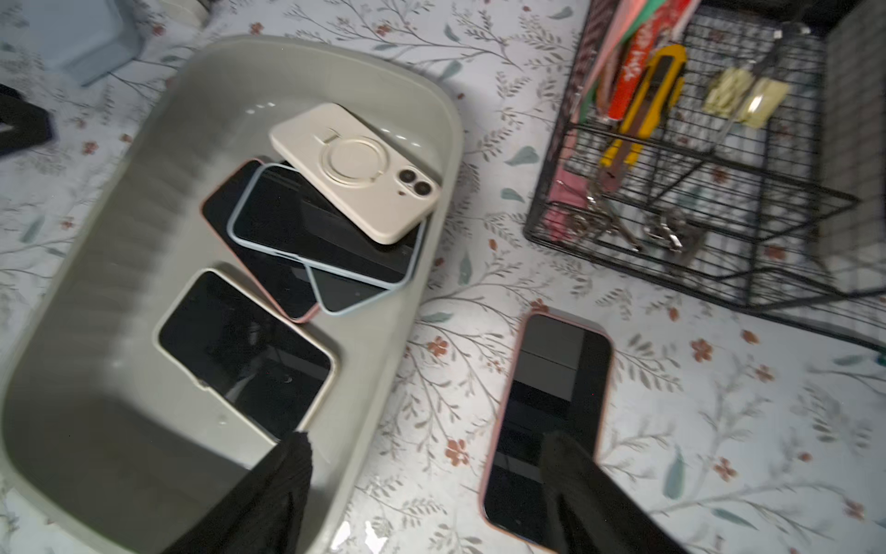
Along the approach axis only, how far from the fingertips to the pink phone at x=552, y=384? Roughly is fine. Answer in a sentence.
The axial distance from the jaws to the pink phone at x=552, y=384 is 12 centimetres.
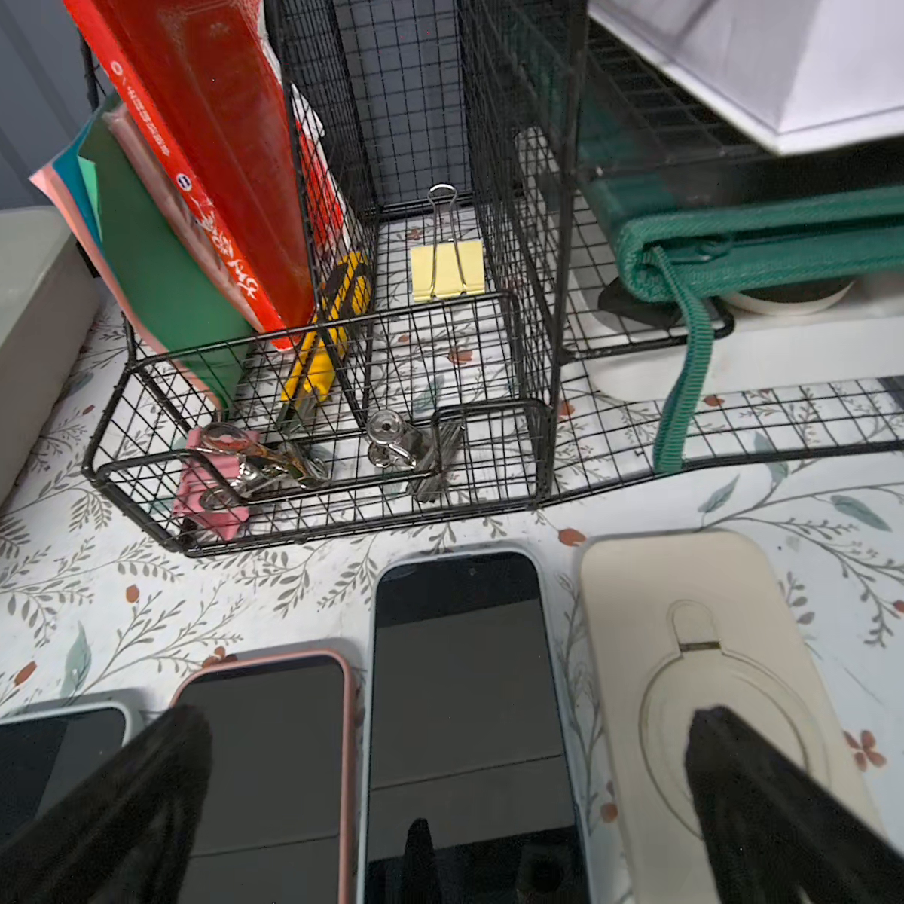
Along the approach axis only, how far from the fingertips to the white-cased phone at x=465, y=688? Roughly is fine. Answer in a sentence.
The axial distance from the jaws to the white-cased phone at x=465, y=688 is 7 centimetres.
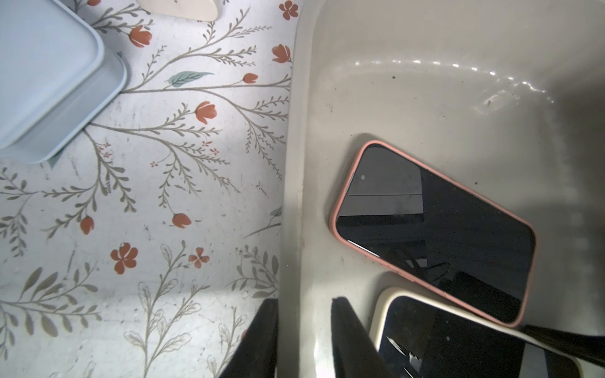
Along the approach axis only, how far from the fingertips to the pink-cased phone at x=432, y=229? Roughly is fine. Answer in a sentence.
The axial distance from the jaws to the pink-cased phone at x=432, y=229 is 5 centimetres.
